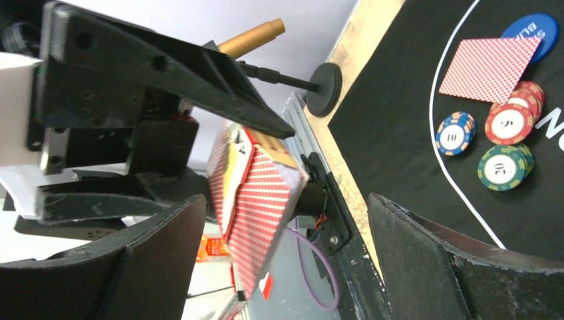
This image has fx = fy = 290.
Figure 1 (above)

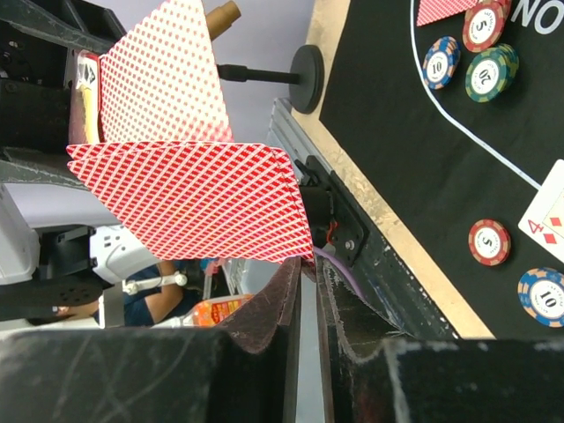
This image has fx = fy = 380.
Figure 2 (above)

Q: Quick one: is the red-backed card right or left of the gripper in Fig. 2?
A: Left.
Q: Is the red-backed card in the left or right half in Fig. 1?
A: Right.
